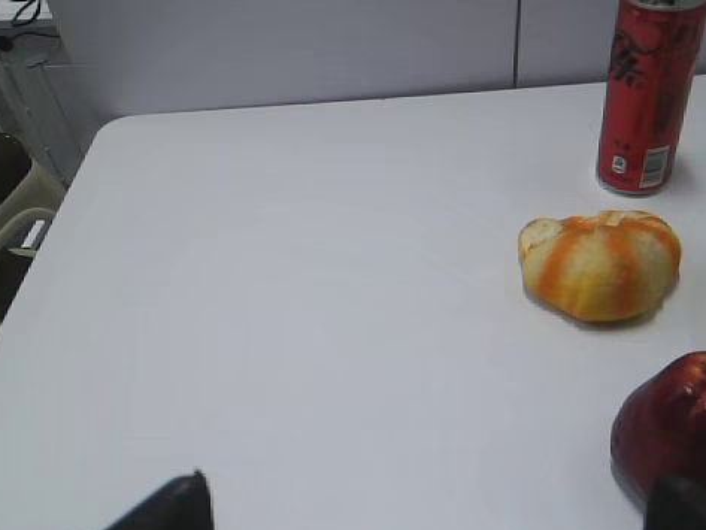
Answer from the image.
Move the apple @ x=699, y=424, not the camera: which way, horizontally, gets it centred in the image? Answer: left
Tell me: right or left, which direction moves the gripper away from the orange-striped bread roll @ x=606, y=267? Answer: left
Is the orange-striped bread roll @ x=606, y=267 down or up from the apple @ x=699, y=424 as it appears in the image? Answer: up
